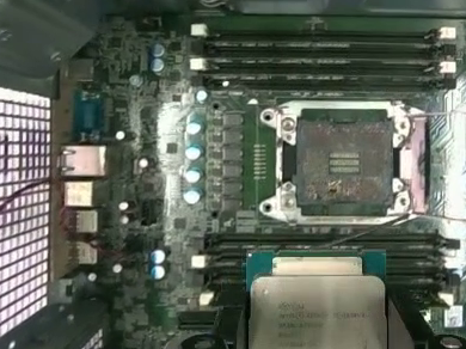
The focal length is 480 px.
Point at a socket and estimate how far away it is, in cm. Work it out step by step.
Location: (341, 161)
Endpoints: (275, 163), (423, 163)
Size in pixels = 423 - 275 = 148 px
Actual size: about 9.0 cm
Distance = focal length * actual size / size in pixels = 480 * 9.0 / 148 = 29.2 cm
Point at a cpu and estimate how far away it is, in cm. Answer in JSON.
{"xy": [317, 336], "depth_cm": 14.9}
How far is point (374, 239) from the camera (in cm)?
29.1
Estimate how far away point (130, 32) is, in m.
0.30
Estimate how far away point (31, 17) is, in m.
0.19
